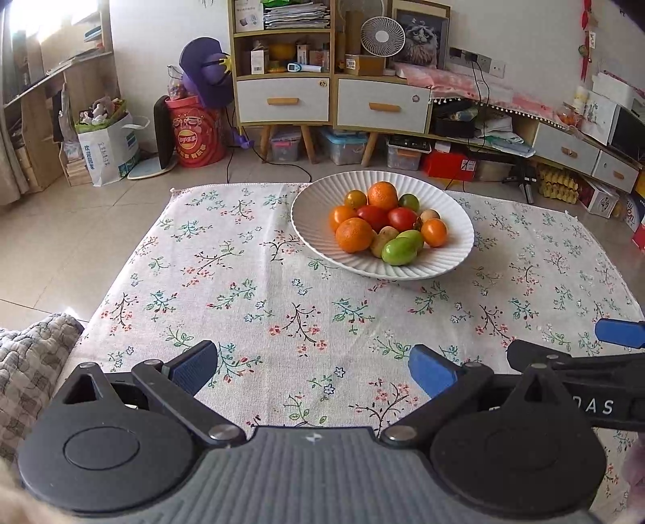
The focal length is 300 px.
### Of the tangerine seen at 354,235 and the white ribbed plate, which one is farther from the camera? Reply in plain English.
The white ribbed plate sits farther back.

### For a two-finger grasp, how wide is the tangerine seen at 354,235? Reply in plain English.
Something like 4 cm.

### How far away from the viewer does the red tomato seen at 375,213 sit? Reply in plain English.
The depth is 33 cm.

